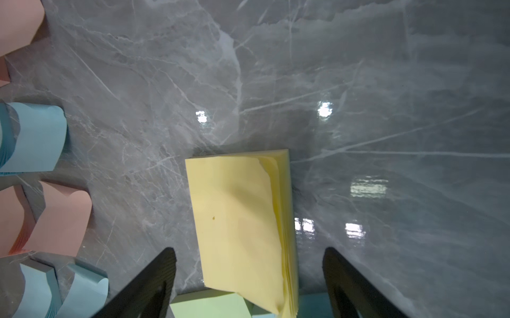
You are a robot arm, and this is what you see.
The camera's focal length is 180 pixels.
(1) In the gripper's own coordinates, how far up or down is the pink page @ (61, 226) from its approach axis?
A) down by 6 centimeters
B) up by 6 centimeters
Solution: A) down by 6 centimeters
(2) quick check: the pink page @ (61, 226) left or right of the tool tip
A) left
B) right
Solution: A) left
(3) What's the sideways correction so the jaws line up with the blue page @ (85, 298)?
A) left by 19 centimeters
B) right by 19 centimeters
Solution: A) left by 19 centimeters
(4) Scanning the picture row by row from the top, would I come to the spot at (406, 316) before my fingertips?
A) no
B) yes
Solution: A) no
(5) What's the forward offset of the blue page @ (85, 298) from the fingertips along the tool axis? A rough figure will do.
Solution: 5 centimeters
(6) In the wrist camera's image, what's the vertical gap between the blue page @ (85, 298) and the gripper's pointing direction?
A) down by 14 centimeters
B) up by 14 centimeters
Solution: A) down by 14 centimeters
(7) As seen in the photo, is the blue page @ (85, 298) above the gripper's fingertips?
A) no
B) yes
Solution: A) no
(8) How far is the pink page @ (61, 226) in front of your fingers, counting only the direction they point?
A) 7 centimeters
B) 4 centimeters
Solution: A) 7 centimeters
